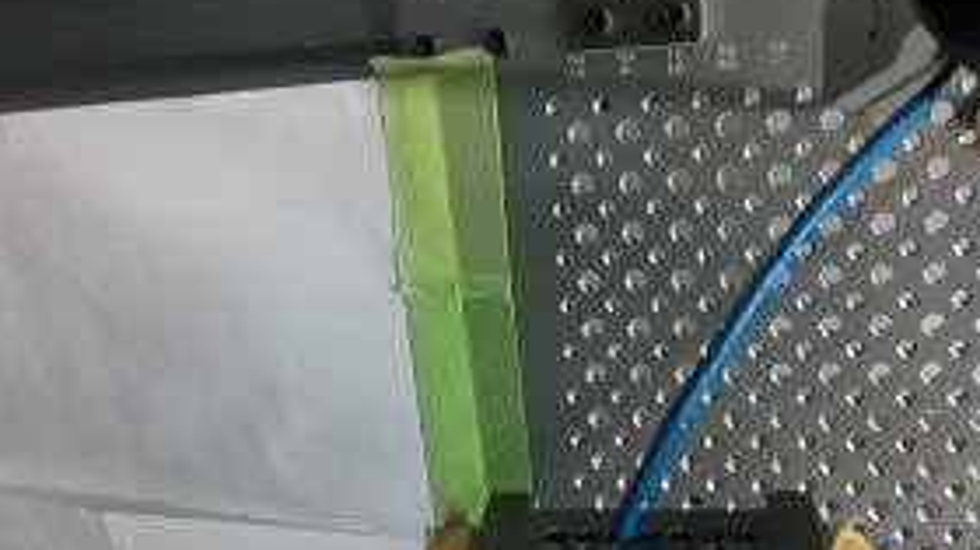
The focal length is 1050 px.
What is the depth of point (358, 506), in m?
0.501
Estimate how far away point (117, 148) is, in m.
0.470
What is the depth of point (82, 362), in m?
0.514
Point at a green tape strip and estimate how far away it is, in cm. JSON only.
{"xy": [439, 92], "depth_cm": 43.1}
